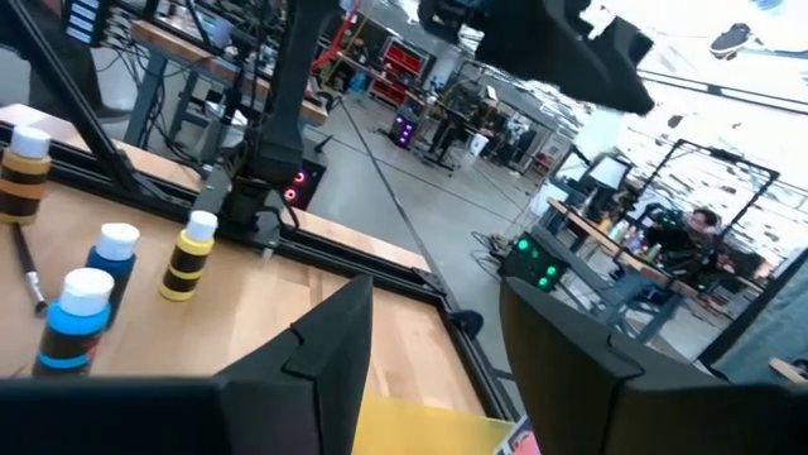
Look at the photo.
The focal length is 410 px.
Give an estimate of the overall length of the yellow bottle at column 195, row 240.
0.104 m.
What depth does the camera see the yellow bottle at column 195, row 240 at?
0.417 m.
